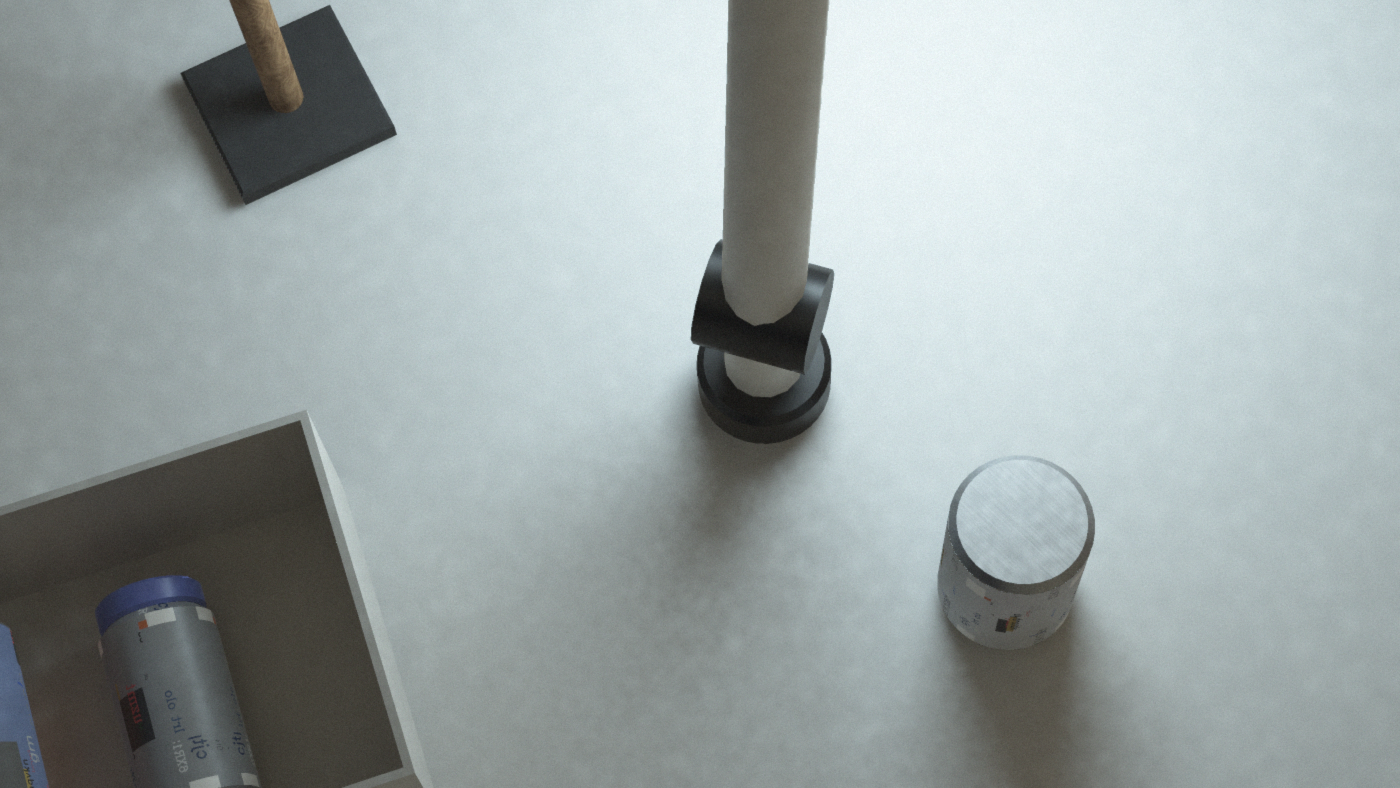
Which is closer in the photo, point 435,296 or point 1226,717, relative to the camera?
point 1226,717

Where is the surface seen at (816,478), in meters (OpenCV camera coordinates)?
(0.064, 0.047, 1.440)

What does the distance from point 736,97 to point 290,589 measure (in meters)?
0.42

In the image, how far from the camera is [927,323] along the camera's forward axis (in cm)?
147.2

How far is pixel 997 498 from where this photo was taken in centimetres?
131.6

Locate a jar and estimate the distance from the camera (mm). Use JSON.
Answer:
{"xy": [173, 687], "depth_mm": 1340}

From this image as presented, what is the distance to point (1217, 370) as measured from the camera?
57.32 inches

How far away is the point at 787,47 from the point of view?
111.9 centimetres

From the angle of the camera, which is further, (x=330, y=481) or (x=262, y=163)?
(x=262, y=163)

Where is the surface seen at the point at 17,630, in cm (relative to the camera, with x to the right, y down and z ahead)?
(-37.1, 12.9, 141.9)

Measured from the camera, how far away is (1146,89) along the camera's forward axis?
59.91 inches

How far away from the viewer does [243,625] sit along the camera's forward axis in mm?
1416

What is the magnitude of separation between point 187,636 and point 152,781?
78 millimetres

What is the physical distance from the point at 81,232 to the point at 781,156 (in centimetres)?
50.5

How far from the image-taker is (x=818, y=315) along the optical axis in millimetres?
1343

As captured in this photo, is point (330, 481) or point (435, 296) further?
point (435, 296)

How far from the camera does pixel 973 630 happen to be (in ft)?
4.53

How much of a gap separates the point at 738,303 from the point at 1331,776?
0.40 m
